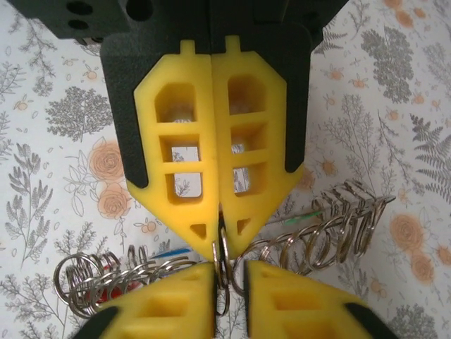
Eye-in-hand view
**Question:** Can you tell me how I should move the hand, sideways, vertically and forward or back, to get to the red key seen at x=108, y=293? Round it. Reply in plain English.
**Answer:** Move 10 centimetres to the left, 12 centimetres down and 9 centimetres forward.

